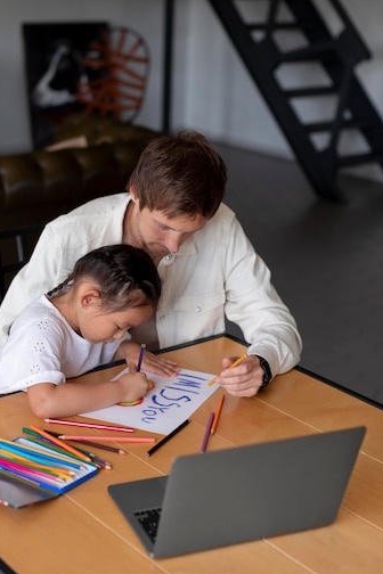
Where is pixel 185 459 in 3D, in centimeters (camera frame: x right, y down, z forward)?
(-1, 26, 135)

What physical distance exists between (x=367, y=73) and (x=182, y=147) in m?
6.07

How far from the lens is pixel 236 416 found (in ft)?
6.64

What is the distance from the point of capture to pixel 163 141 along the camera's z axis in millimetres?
2185

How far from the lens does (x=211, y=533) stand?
1.50m

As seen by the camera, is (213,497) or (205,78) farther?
(205,78)

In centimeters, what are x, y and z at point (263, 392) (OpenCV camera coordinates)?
(18, 26, 216)

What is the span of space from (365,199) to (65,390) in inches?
222

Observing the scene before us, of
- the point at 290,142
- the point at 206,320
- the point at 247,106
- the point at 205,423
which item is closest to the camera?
the point at 205,423

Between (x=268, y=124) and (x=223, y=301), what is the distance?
6.54 metres

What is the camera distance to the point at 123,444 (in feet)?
6.07

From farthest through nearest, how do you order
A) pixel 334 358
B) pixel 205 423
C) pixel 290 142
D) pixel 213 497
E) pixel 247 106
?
1. pixel 247 106
2. pixel 290 142
3. pixel 334 358
4. pixel 205 423
5. pixel 213 497

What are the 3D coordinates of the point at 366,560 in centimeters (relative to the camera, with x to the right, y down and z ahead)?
(31, 48, 155)

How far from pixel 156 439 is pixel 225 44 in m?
7.78

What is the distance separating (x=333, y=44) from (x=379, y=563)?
5924 millimetres

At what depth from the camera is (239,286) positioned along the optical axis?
8.19 ft

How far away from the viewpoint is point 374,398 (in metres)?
3.98

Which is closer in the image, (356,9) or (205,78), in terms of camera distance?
(356,9)

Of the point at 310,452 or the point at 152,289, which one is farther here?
the point at 152,289

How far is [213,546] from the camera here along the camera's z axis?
1.53m

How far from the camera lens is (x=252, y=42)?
735 centimetres

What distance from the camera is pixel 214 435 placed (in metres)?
1.93

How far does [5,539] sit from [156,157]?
1.01m
